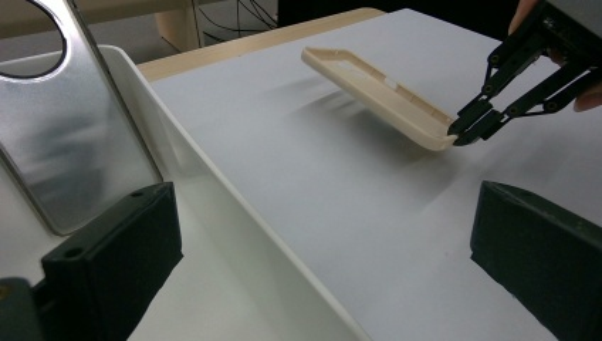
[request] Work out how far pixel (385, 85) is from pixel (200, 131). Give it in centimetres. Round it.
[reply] 20
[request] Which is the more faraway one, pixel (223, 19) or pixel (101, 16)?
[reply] pixel (223, 19)
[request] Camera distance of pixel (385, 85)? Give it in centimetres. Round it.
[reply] 33
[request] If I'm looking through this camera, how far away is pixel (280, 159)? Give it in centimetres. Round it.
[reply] 29
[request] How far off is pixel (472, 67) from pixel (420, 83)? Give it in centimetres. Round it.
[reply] 11
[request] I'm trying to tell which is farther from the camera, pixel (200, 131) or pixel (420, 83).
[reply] pixel (420, 83)
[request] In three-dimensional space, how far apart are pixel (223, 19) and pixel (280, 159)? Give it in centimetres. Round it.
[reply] 226
